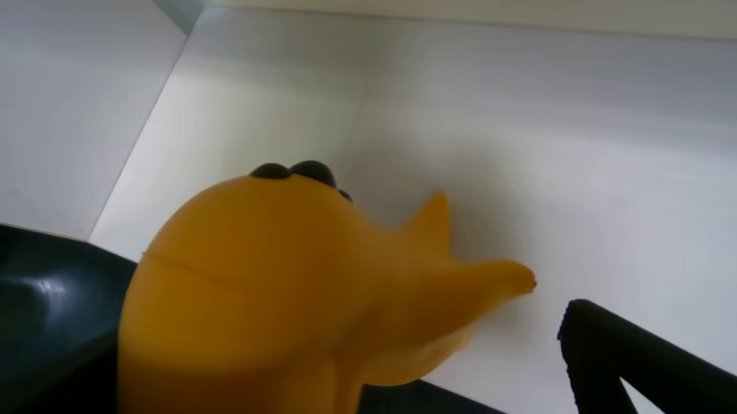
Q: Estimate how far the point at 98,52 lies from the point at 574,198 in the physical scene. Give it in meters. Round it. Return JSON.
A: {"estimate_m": 0.29}
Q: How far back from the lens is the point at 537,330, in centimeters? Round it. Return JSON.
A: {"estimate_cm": 16}
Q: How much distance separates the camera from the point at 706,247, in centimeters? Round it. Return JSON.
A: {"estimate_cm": 15}
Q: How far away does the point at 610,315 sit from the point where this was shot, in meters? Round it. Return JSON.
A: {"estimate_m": 0.09}
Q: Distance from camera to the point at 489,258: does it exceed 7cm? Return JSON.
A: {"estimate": true}
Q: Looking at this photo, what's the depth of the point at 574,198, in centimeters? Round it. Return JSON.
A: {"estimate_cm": 17}
